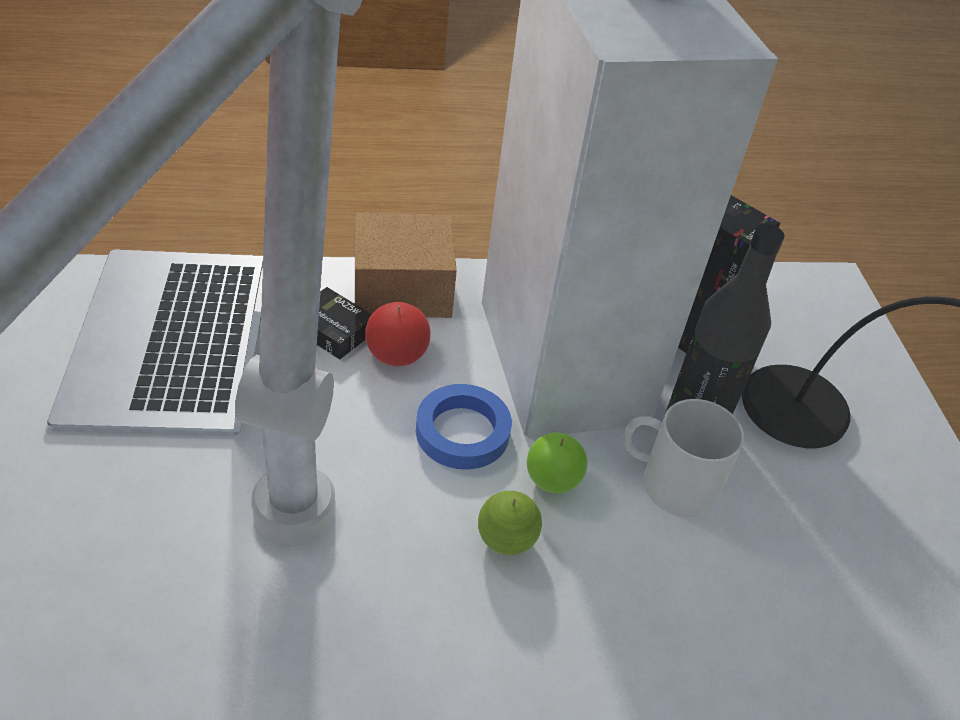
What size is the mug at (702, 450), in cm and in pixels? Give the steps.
Actual size ≈ 12.4 cm
Edges: (643, 478), (743, 432)
Size in the image = √((743 − 643)² + (478 − 432)²) = 110 px
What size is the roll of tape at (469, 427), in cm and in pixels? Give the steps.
Actual size ≈ 11.2 cm
Edges: (416, 427), (511, 427)
Size in the image = 511 − 416 = 95 px
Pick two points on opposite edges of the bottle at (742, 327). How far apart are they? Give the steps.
Actual size ≈ 7.4 cm
Edges: (701, 312), (766, 336)
Size in the image = √((766 − 701)² + (336 − 312)²) = 69 px
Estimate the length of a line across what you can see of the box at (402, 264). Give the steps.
Actual size ≈ 12.9 cm
Edges: (354, 264), (455, 266)
Size in the image = √((455 − 354)² + (266 − 264)²) = 101 px
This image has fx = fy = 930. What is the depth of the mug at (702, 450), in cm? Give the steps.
Depth = focal length × actual size / size in the image = 930 × 12.4 / 110 = 104.8 cm
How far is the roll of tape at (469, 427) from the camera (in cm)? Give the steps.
Depth = focal length × actual size / size in the image = 930 × 11.2 / 95 = 109.6 cm
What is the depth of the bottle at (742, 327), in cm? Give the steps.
Depth = focal length × actual size / size in the image = 930 × 7.4 / 69 = 99.7 cm
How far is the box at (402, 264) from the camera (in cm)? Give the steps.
Depth = focal length × actual size / size in the image = 930 × 12.9 / 101 = 118.8 cm
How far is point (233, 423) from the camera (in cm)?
108.2
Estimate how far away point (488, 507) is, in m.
0.98
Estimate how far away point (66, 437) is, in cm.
106.0
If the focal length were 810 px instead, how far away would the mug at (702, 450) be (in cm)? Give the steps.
Depth = focal length × actual size / size in the image = 810 × 12.4 / 110 = 91.3 cm
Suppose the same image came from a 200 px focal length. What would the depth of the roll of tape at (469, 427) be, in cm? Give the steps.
Depth = focal length × actual size / size in the image = 200 × 11.2 / 95 = 23.6 cm
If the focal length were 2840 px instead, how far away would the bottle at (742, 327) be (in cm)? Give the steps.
Depth = focal length × actual size / size in the image = 2840 × 7.4 / 69 = 304.6 cm
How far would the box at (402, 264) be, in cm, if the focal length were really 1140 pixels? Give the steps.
Depth = focal length × actual size / size in the image = 1140 × 12.9 / 101 = 145.6 cm
